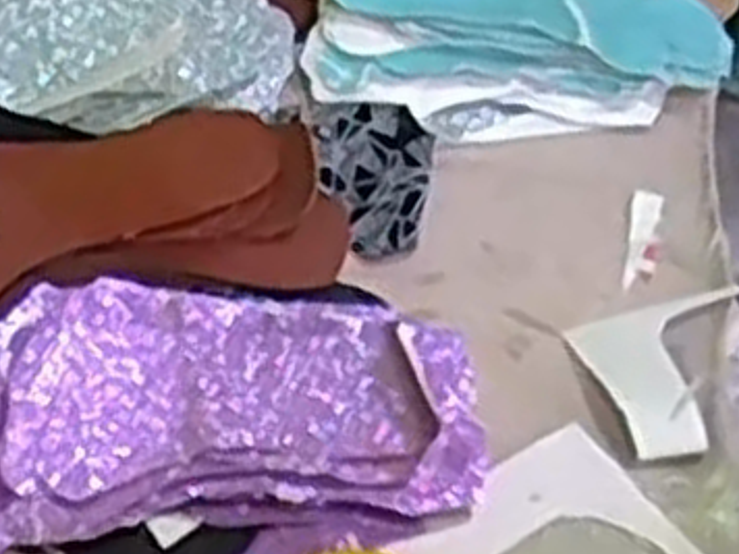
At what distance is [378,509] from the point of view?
2.005ft

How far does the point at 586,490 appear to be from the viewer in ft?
2.088

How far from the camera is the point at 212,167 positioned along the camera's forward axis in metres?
0.686

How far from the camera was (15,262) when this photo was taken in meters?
0.658

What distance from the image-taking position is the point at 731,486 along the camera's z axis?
63.6 centimetres

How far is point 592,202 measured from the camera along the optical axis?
0.745m

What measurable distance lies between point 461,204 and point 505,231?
0.024 metres

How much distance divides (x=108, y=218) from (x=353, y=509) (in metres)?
0.166

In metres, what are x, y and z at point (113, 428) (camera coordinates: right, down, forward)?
(-0.099, 0.058, 0.615)

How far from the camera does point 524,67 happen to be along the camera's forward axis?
766mm

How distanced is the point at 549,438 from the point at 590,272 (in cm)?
10.0

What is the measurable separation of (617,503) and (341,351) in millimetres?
124

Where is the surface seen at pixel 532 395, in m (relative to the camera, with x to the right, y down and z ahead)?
(0.069, 0.050, 0.676)

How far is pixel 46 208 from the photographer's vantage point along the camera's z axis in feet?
2.189

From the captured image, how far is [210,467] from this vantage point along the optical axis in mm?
609

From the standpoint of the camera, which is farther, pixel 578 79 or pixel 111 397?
pixel 578 79

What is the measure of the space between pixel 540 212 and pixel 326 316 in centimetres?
13.8

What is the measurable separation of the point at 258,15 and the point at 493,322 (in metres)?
0.195

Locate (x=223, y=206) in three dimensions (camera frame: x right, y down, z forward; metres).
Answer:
(-0.064, -0.031, 0.682)

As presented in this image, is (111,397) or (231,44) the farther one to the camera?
(231,44)
